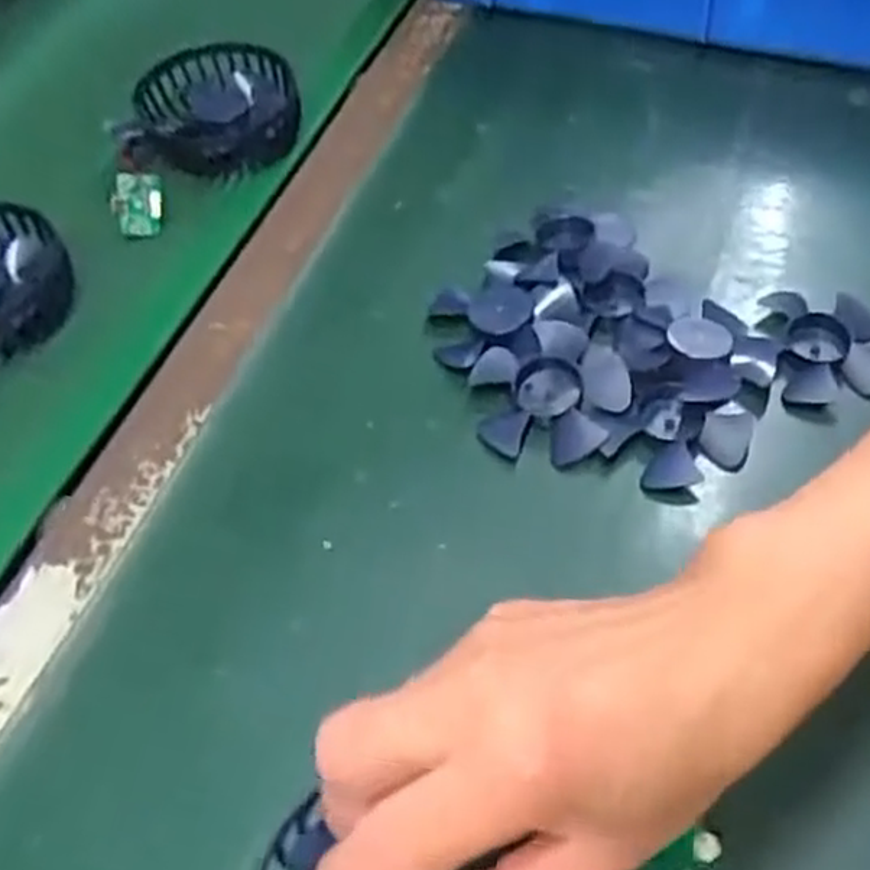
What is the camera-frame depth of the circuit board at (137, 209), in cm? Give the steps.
Edges: (137, 171), (137, 240)
True size across the view ~ 3.7 cm
Apparent size = 240 - 171 = 69 px
Focal length ~ 990 px
Depth = focal length * true size / apparent size = 990 * 3.7 / 69 = 53.1 cm
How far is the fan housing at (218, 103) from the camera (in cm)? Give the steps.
Edges: (113, 130), (300, 130)
True size across the view ~ 10.8 cm
Apparent size = 300 - 113 = 187 px
Depth = focal length * true size / apparent size = 990 * 10.8 / 187 = 57.2 cm
